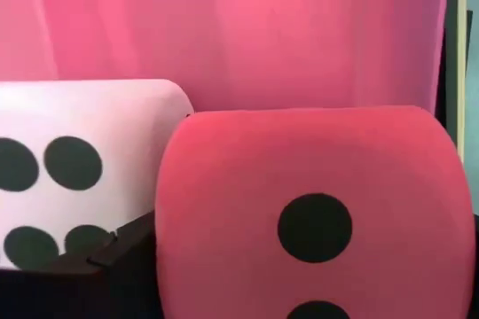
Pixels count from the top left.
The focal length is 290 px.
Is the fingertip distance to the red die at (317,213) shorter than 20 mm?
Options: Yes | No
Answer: No
